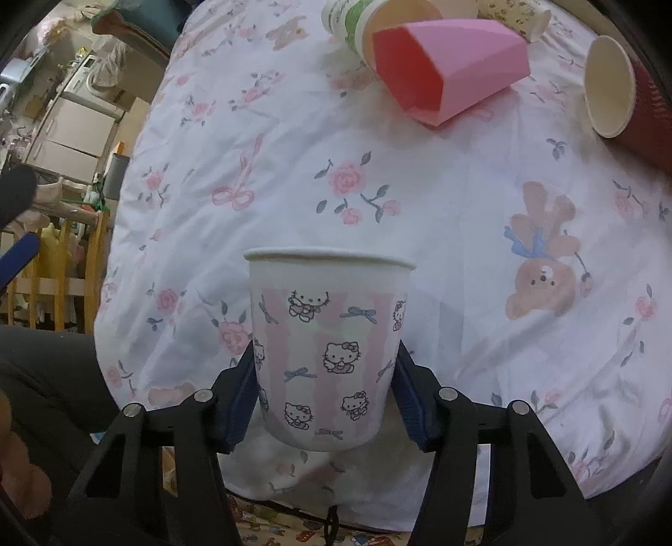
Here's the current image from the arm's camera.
<question>Range to pixel x=475, y=364 (cm)?</question>
<answer>I'd estimate 10.5 cm.</answer>
<question>Going by depth from the camera, is pixel x=274, y=82 the nearer one relative to pixel x=476, y=239? (yes/no)</question>
<answer>no</answer>
<question>Pixel x=318, y=491 — depth (cm)?</question>
<answer>Close to 11.7 cm.</answer>
<question>Ranking pixel x=534, y=248 and pixel x=210, y=375 by distance from the camera, which comes out farther?</question>
<answer>That's pixel x=210, y=375.</answer>
<question>Distance of pixel x=385, y=300 from camera < 4 cm? (yes/no)</question>
<answer>no</answer>
<question>Give the 3D distance separating pixel x=475, y=364 and pixel x=210, y=375. Use cm.</question>
<answer>They're about 16.2 cm apart.</answer>
